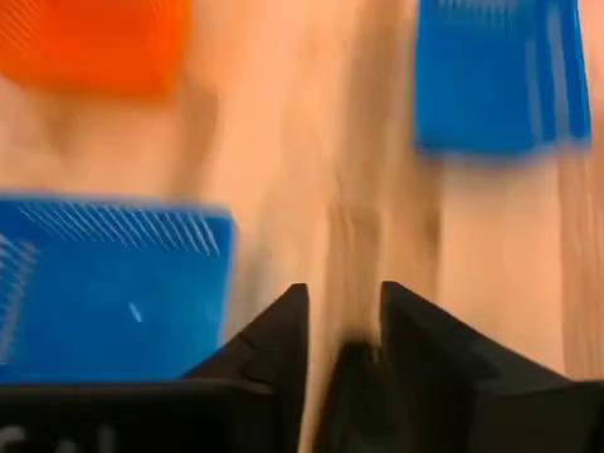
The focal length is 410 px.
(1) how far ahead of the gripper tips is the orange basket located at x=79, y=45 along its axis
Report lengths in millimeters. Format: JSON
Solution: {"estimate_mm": 195}
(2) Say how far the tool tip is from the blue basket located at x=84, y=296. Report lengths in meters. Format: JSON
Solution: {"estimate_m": 0.225}
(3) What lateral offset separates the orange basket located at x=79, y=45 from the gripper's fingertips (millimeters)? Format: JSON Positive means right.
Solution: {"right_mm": -160}
